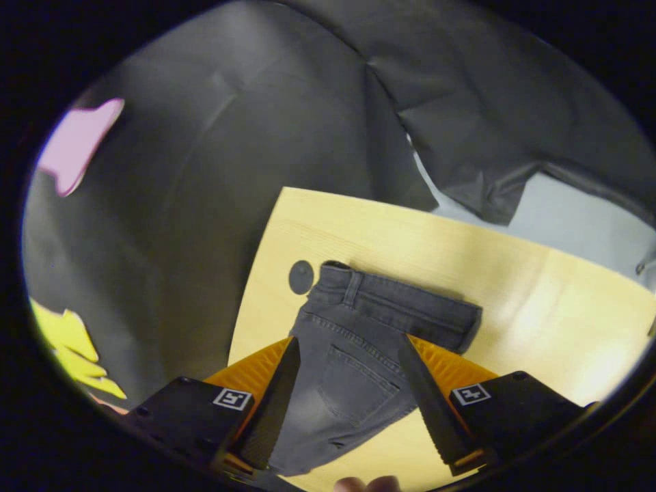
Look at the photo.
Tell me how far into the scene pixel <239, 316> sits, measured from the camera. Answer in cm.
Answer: Depth: 41.2 centimeters.
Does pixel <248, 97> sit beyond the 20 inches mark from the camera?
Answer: No.
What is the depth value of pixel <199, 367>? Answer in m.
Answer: Around 0.385 meters.
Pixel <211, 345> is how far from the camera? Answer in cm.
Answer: 40.2 centimeters.
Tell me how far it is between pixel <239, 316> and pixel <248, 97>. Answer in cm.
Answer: Straight line: 48.0 centimeters.
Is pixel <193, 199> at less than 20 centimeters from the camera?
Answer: No.
